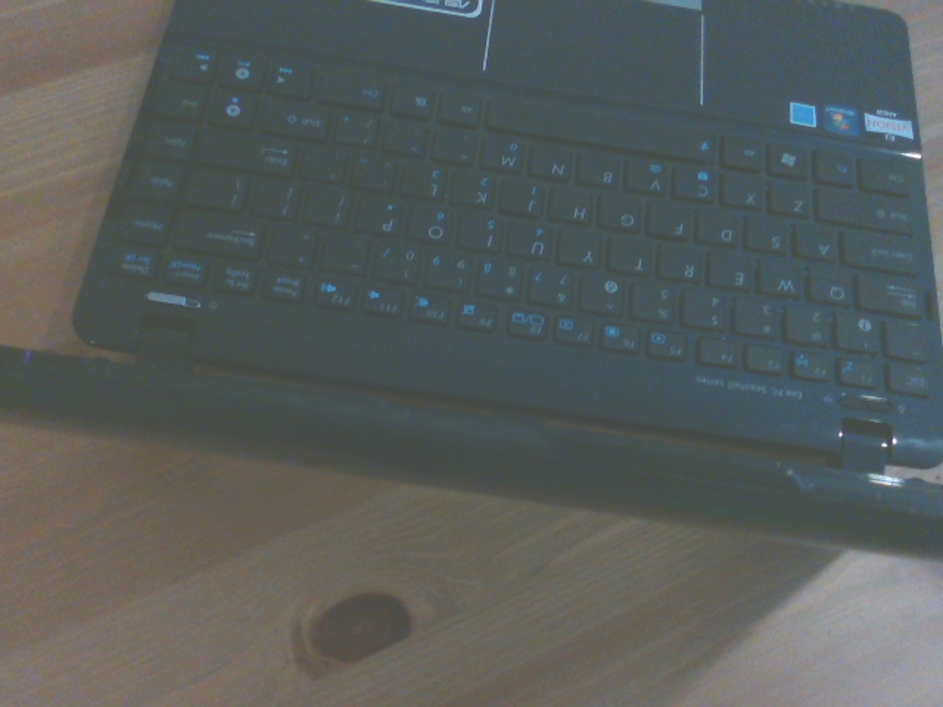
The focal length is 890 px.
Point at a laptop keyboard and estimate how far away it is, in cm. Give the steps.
Location: (355, 192)
Edges: (129, 166), (927, 287)
Apparent size = √((927 − 129)² + (287 − 166)²) = 807 px
Physical size ≈ 29.4 cm
Distance from the camera = focal length × physical size ÷ apparent size = 890 × 29.4 ÷ 807 = 32.4 cm
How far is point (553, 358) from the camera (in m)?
0.31
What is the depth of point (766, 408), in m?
0.31
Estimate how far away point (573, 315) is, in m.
0.32
